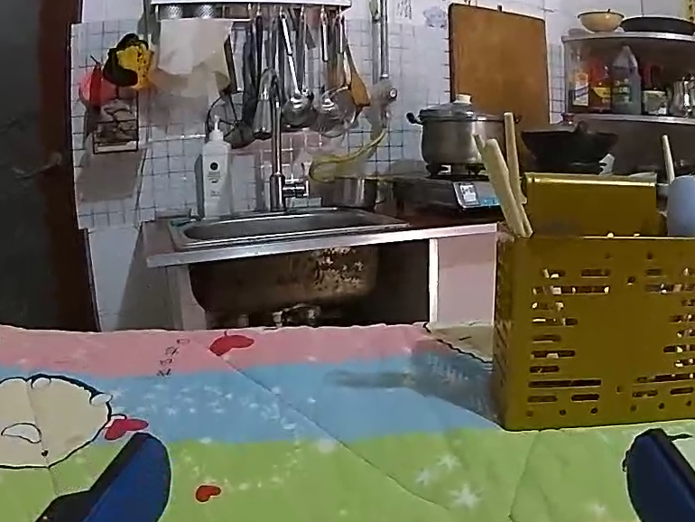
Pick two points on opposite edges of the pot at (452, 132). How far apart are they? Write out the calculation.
Actual span ≈ 21.7 cm
Edges: (422, 134), (502, 134)
Apparent span = 502 - 422 = 80 px
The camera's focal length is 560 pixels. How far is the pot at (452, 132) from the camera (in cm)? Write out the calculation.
Distance = focal length · actual span / apparent span = 560 · 21.7 / 80 = 151.9 cm
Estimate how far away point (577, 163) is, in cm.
162.6
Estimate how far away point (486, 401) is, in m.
0.39
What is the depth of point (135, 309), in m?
1.52
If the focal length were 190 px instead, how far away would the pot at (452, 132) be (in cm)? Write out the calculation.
Distance = focal length · actual span / apparent span = 190 · 21.7 / 80 = 51.5 cm
